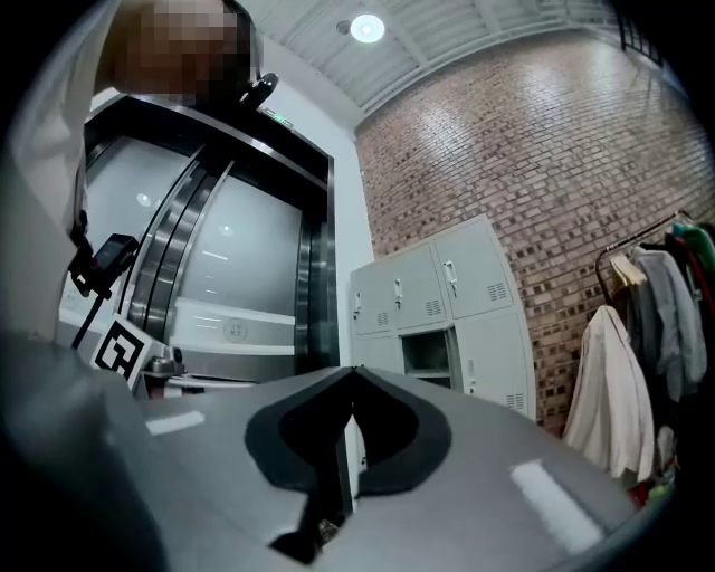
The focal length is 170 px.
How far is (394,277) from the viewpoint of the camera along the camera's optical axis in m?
0.862

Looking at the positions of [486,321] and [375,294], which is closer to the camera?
[486,321]

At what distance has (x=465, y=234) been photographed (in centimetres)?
62.5

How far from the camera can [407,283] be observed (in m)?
0.801

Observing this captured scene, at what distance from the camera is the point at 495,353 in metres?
0.466

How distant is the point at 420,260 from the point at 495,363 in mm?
528

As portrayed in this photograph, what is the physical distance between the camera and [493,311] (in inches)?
19.83

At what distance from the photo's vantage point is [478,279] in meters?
0.562

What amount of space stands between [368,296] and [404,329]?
30.5cm

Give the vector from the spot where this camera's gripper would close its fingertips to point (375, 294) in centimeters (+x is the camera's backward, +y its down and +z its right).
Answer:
(-83.5, 2.7, 10.7)

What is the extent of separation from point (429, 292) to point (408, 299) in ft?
0.372

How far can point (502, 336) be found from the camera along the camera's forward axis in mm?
462

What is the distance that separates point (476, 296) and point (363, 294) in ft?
2.015

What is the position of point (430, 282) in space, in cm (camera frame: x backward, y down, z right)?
(-71.2, 0.9, 32.1)

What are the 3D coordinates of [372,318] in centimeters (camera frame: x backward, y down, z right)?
(-92.2, 21.7, 8.0)

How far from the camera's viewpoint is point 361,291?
1.032 meters

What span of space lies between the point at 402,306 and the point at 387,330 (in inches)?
5.89

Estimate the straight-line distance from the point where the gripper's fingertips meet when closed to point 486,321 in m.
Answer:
0.632

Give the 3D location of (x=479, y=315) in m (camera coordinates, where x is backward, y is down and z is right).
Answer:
(-0.537, 0.131, 0.449)

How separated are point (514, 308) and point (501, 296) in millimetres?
64

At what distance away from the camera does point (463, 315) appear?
1.915 feet
